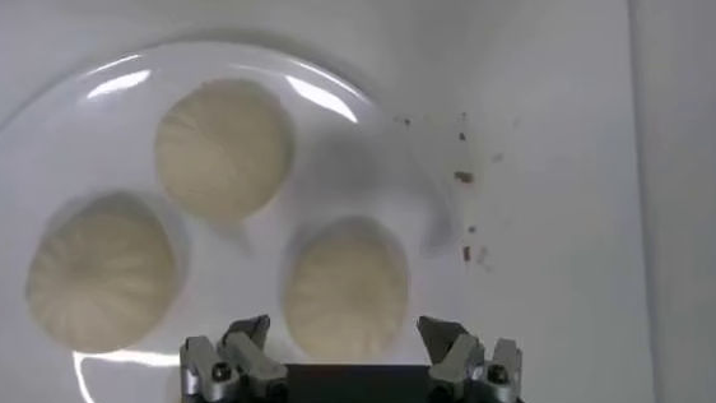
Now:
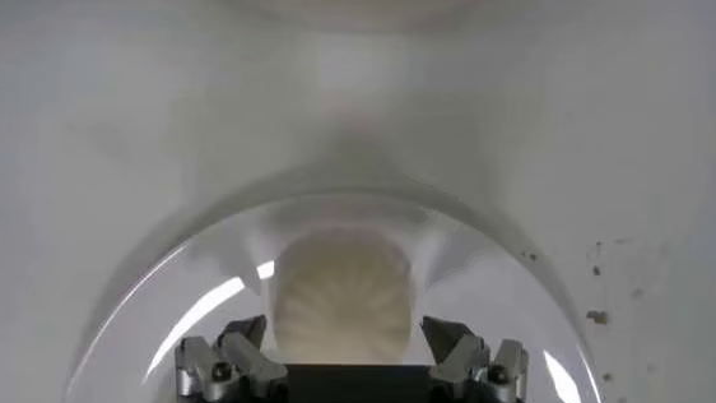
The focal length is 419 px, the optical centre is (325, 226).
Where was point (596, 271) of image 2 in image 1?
[462, 136]
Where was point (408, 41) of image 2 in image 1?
out of view
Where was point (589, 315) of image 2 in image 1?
[456, 175]
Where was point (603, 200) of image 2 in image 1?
[467, 73]
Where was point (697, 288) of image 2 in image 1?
[550, 153]
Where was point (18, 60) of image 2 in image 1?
out of view
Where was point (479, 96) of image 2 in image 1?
out of view
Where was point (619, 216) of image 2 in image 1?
[482, 87]
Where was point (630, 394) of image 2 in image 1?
[492, 246]
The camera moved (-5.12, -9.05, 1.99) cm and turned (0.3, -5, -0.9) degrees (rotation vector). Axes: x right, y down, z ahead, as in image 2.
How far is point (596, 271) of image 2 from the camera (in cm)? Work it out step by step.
Same point in image 1: (462, 136)
Lens distortion: small
Without the rotation = (462, 136) rotated by (-0.3, 5, 0.9) degrees = (505, 138)
Shift in y = 138 - 271 = -133 px
Pixels from centre = 138 - 226 = -88 px
Depth = (focal length * move down - pixels from centre * move ahead) / shift = (419 * (-9.05) - (-88) * 1.99) / (-133) = (-3791.95 - (-175.12)) / (-133) = -3616.83 / (-133) = 27.2 cm
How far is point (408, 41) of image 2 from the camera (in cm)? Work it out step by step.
Same point in image 1: out of view, so can't triangulate
Estimated depth: about 26.8 cm
